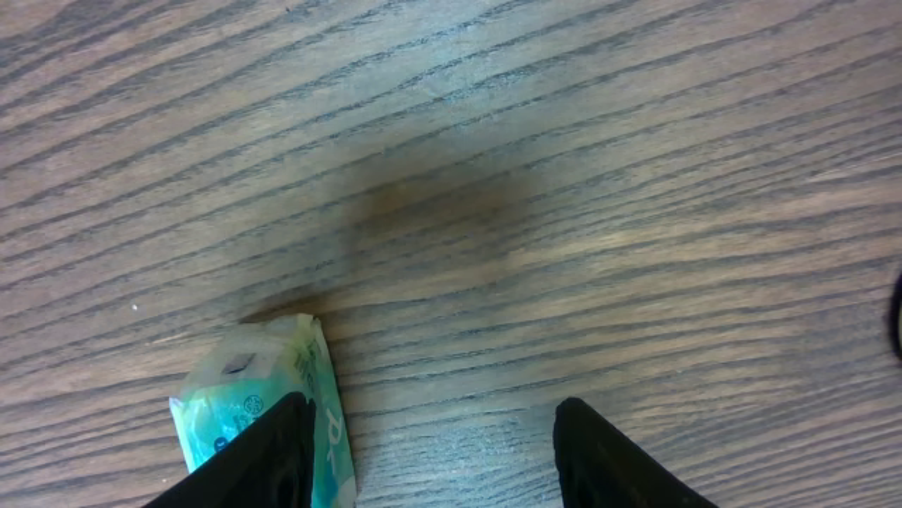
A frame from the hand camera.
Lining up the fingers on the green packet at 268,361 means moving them 1.7 inches to the left and 0.1 inches up.
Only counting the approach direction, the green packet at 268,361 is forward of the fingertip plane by 0.7 inches.
